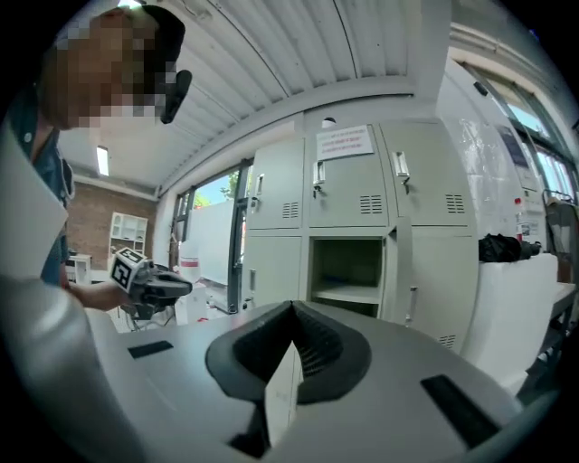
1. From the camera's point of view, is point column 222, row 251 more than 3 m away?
no
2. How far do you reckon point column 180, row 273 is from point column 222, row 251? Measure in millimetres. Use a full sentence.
The Euclidean distance from point column 180, row 273 to point column 222, row 251 measures 701 mm.
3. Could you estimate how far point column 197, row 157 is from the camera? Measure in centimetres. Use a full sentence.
Along the camera's viewing axis, point column 197, row 157 is 205.4 cm out.
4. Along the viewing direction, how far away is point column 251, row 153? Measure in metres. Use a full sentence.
Along the camera's viewing axis, point column 251, row 153 is 1.821 m out.
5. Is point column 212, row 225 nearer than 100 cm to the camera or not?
no
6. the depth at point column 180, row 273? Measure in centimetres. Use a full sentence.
The z-distance from the camera to point column 180, row 273 is 131.3 cm.
